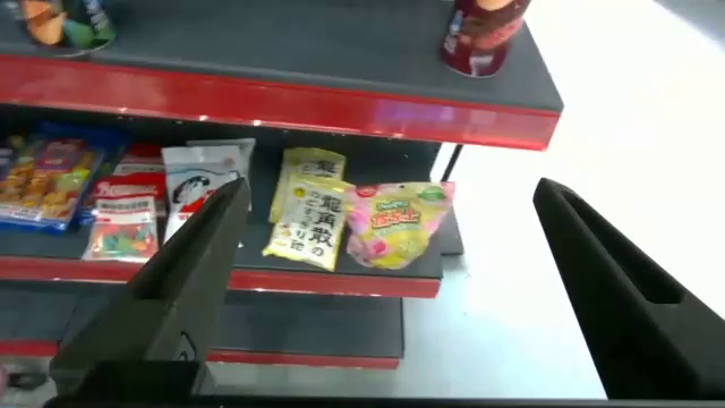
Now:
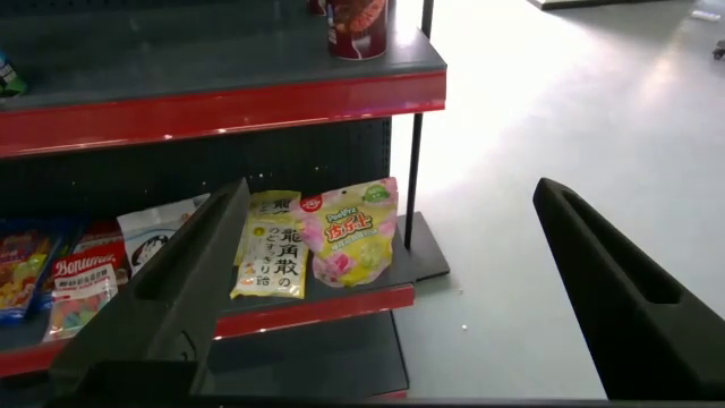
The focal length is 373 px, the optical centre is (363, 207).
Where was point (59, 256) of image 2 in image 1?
[101, 174]
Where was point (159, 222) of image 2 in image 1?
[202, 161]
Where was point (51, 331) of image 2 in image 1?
[90, 250]
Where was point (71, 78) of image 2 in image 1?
[163, 31]
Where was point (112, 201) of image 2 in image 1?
[158, 124]
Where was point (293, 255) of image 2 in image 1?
[330, 225]
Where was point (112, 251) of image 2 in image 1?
[154, 182]
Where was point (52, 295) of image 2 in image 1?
[92, 212]
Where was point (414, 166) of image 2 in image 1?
[459, 148]
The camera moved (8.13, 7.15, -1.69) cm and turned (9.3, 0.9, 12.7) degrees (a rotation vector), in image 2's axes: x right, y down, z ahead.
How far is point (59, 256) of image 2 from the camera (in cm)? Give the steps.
Same point in image 1: (101, 174)
Lens distortion: small
With the camera's turn undone = (101, 174) rotated by (-9.3, -0.9, -12.7) degrees = (95, 295)
Disparity in y = 295 − 256 = 39 px
Pixels from centre = 295 − 207 = 88 px
Depth = (focal length × move down − pixels from centre × move ahead) ÷ disparity = (373 × 7.15 − 88 × (-1.69)) ÷ 39 = (2666.95 − (-148.72)) ÷ 39 = 2815.67 ÷ 39 = 72.2 cm
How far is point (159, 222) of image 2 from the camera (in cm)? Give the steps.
Same point in image 1: (202, 161)
Lens distortion: small
With the camera's turn undone = (202, 161) rotated by (-9.3, -0.9, -12.7) degrees = (195, 259)
Disparity in y = 259 − 222 = 37 px
Pixels from centre = 259 − 207 = 52 px
Depth = (focal length × move down − pixels from centre × move ahead) ÷ disparity = (373 × 7.15 − 52 × (-1.69)) ÷ 37 = (2666.95 − (-87.88)) ÷ 37 = 2754.83 ÷ 37 = 74.5 cm
